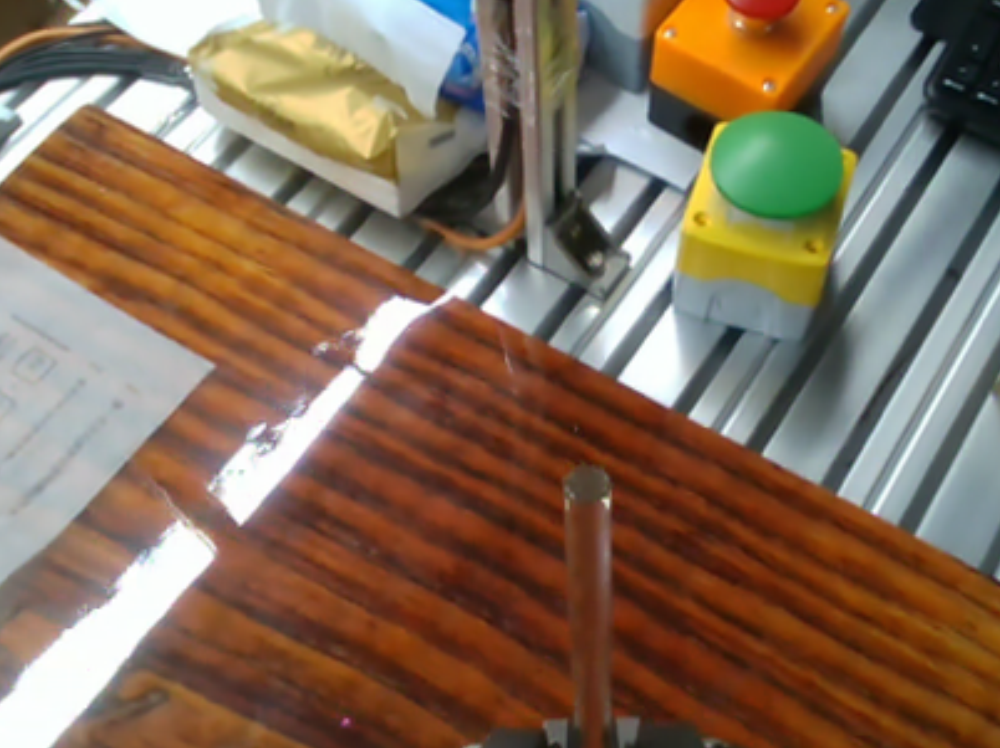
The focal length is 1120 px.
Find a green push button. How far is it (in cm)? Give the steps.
Location: (779, 155)
Endpoints: (712, 166), (842, 166)
Apparent size = 842 - 712 = 130 px
Real size: about 5.8 cm
Depth = focal length * real size / apparent size = 1120 * 5.8 / 130 = 50.0 cm
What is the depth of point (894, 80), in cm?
64.9
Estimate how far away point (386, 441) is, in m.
0.528
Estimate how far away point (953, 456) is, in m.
0.540
